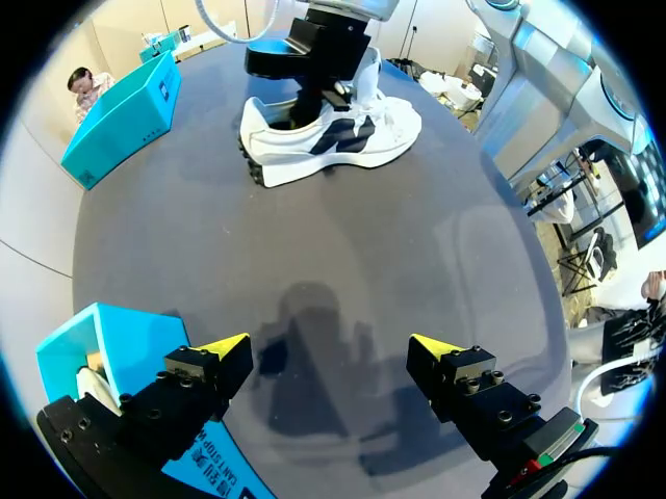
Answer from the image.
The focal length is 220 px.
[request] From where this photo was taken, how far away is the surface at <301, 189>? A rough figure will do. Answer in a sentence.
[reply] The surface at <301, 189> sits 296 mm from the camera.
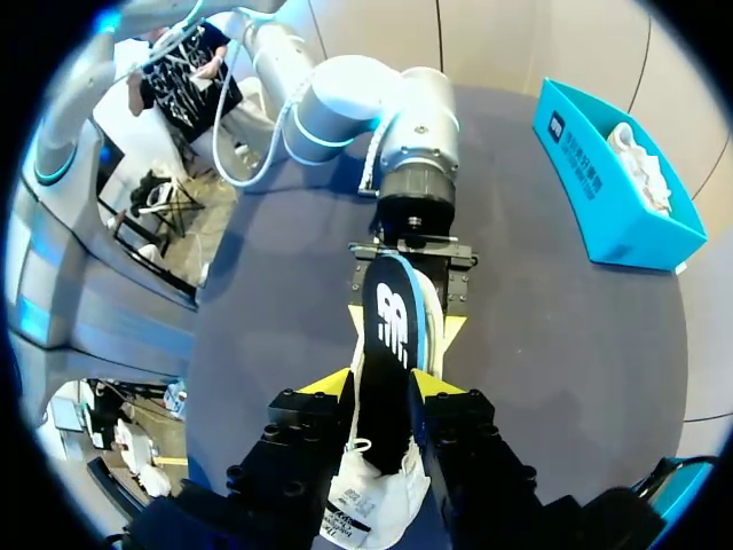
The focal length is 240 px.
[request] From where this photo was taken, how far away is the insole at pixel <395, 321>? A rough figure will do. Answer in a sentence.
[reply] The insole at pixel <395, 321> sits 151 mm from the camera.
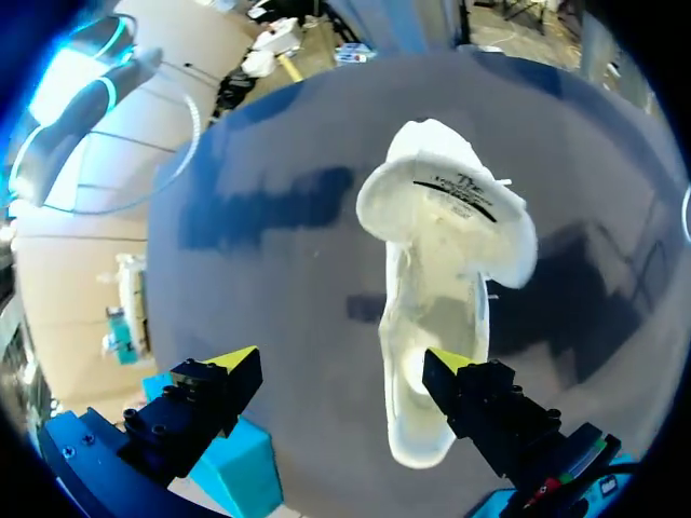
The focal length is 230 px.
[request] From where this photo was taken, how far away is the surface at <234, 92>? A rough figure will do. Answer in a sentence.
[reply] The surface at <234, 92> sits 1461 mm from the camera.
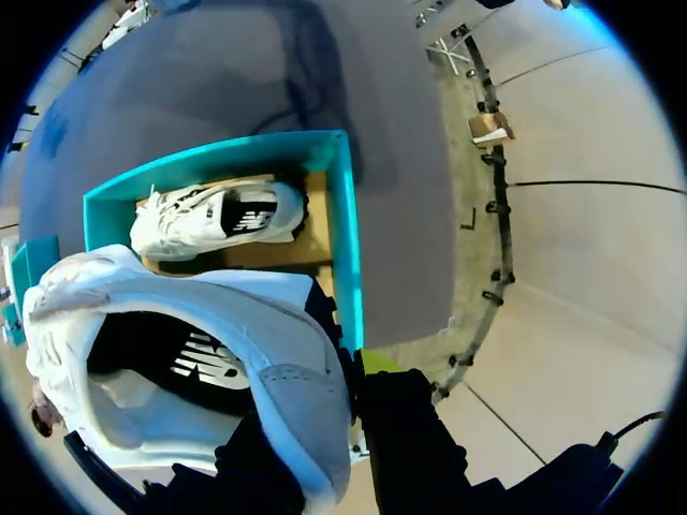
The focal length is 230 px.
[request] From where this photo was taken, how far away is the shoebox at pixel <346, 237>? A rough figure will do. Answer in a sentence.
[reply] The shoebox at pixel <346, 237> sits 240 mm from the camera.
